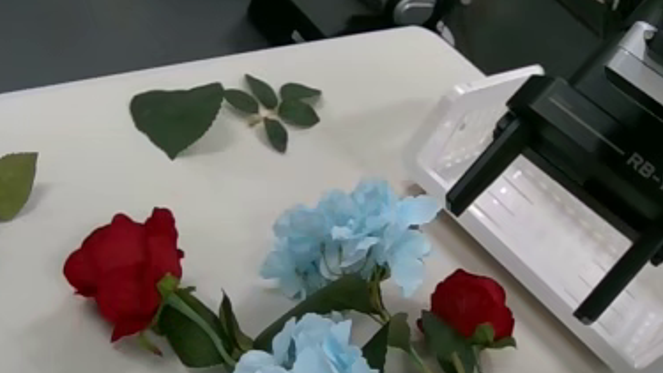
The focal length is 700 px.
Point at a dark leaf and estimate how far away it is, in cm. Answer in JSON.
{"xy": [168, 121], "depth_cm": 63.4}
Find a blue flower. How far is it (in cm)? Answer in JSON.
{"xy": [370, 227], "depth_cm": 49.1}
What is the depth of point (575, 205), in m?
0.916
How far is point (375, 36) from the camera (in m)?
1.025
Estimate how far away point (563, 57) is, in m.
4.040
